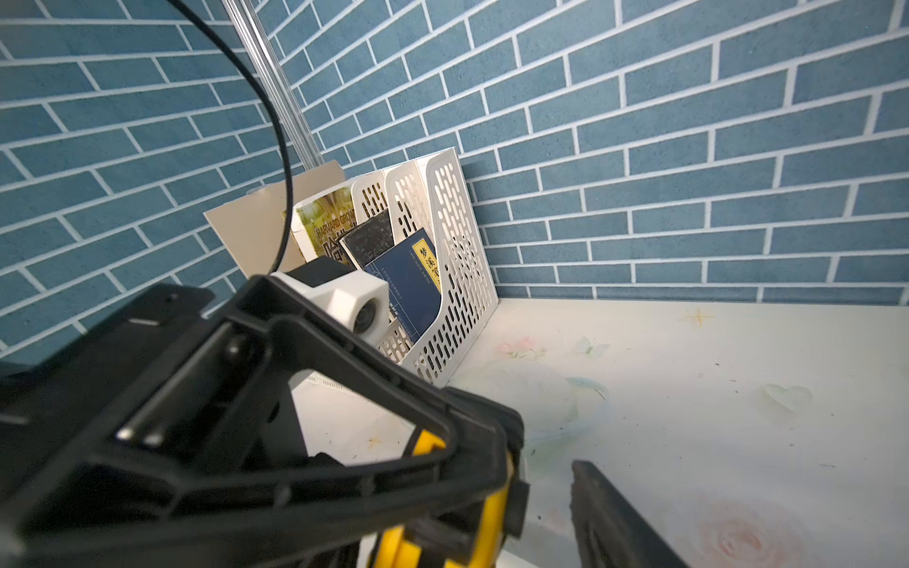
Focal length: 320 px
fingertips to the cream perforated file organiser at (442, 256) under 0.2 meters?
Answer: No.
